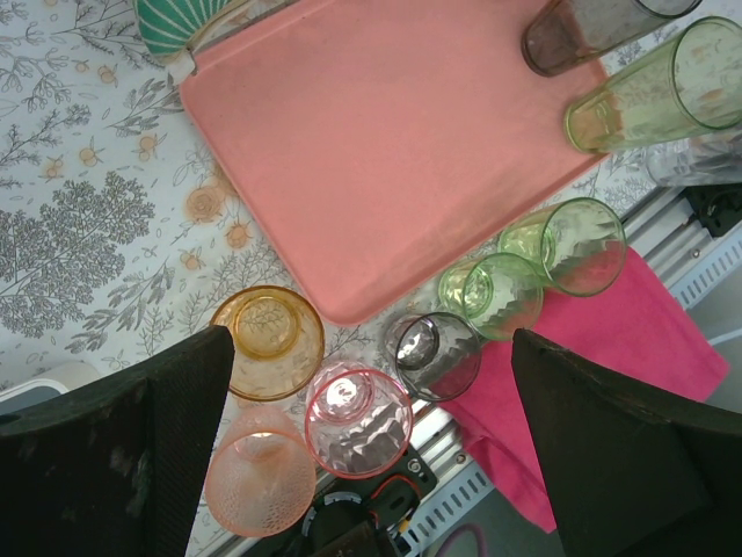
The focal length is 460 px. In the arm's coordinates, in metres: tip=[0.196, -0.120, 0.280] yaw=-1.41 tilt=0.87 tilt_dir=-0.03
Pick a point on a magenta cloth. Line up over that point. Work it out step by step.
Magenta cloth: at (632, 327)
Spot straight below the gripper: (309, 295)
Offset right in the image: about 0.317 m
Offset up in the image: about -0.035 m
Image right, in the arm's axes = (cos(yaw), sin(yaw)) = (cos(-1.41), sin(-1.41)) = (0.160, -0.987)
Image up, in the arm's axes = (-sin(yaw), cos(yaw)) = (0.987, 0.160)
Move = offset right * image right + offset up * image up = 0.317 * (0.160, -0.987) + (-0.035) * (0.987, 0.160) = (0.016, -0.318) m
New position = tip + move = (0.196, -0.120) + (0.016, -0.318) = (0.212, -0.438) m
Distance to move = sqrt(0.016^2 + (-0.318)^2) = 0.318 m
Lined up before the move (within 0.02 m)? 0.318 >= 0.02, so no
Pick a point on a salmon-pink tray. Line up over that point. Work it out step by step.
Salmon-pink tray: at (383, 132)
Spot straight below the gripper: (309, 295)
Offset right in the image: about 0.069 m
Offset up in the image: about 0.151 m
Image right, in the arm's axes = (cos(yaw), sin(yaw)) = (cos(-1.41), sin(-1.41)) = (0.160, -0.987)
Image up, in the arm's axes = (-sin(yaw), cos(yaw)) = (0.987, 0.160)
Move = offset right * image right + offset up * image up = 0.069 * (0.160, -0.987) + 0.151 * (0.987, 0.160) = (0.160, -0.044) m
New position = tip + move = (0.196, -0.120) + (0.160, -0.044) = (0.356, -0.164) m
Distance to move = sqrt(0.160^2 + (-0.044)^2) = 0.166 m
Lined up before the move (within 0.02 m)? 0.166 >= 0.02, so no
